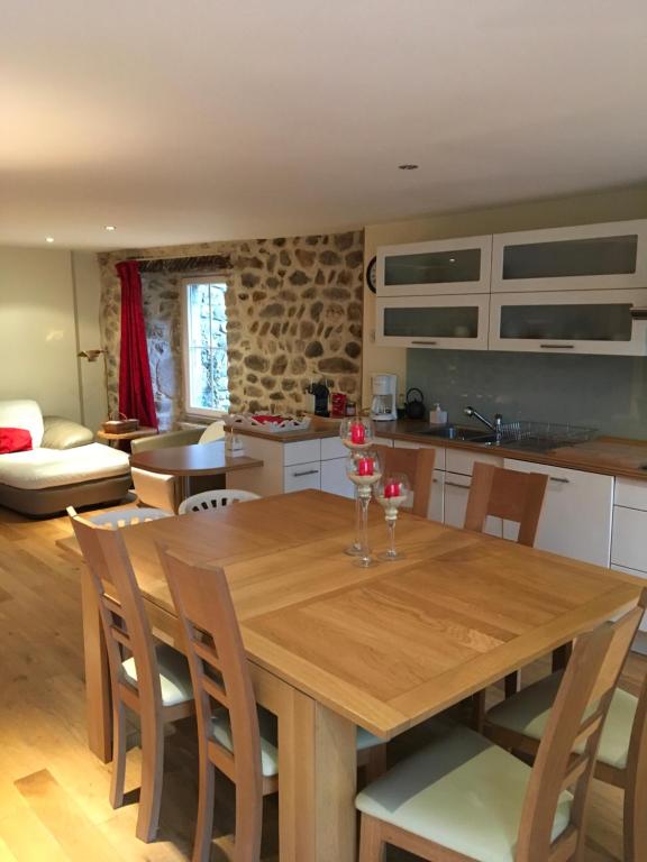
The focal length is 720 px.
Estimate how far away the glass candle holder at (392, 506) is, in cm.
225.0
